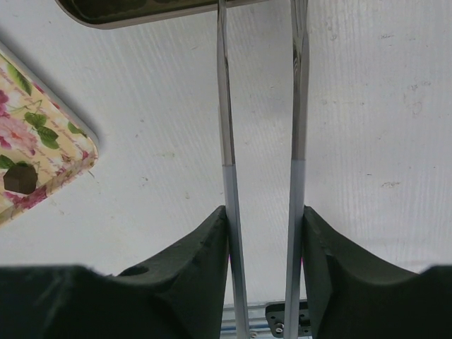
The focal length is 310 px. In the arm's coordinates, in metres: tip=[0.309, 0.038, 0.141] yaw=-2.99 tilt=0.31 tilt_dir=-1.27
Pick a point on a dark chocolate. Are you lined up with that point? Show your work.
Dark chocolate: at (22, 174)
Spot straight below the gripper: (274, 112)
Gap right in the picture ≈ -0.232 m
Gap up in the picture ≈ -0.058 m
Picture right, in the arm's axes = (cos(yaw), sin(yaw)) = (cos(-2.99), sin(-2.99)) = (-0.989, -0.151)
Picture up, in the arm's axes = (-sin(yaw), cos(yaw)) = (0.151, -0.989)
Move = gap right × picture right + gap up × picture up = -0.232 × (-0.989, -0.151) + (-0.058) × (0.151, -0.989) = (0.221, 0.092) m
Goal = tip + move = (0.309, 0.038) + (0.221, 0.092) = (0.530, 0.130) m
Length of the move = √(0.221² + 0.092²) = 0.239 m
Lined up (within 0.02 m)? 0.239 ≥ 0.02, so no
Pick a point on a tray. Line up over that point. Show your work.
Tray: at (25, 130)
Spot straight below the gripper: (274, 112)
Gap right in the picture ≈ -0.220 m
Gap up in the picture ≈ -0.018 m
Picture right, in the arm's axes = (cos(yaw), sin(yaw)) = (cos(-2.99), sin(-2.99)) = (-0.989, -0.151)
Picture up, in the arm's axes = (-sin(yaw), cos(yaw)) = (0.151, -0.989)
Move = gap right × picture right + gap up × picture up = -0.220 × (-0.989, -0.151) + (-0.018) × (0.151, -0.989) = (0.215, 0.051) m
Goal = tip + move = (0.309, 0.038) + (0.215, 0.051) = (0.524, 0.089) m
Length of the move = √(0.215² + 0.051²) = 0.221 m
Already lined up (within 0.02 m)? 0.221 ≥ 0.02, so no
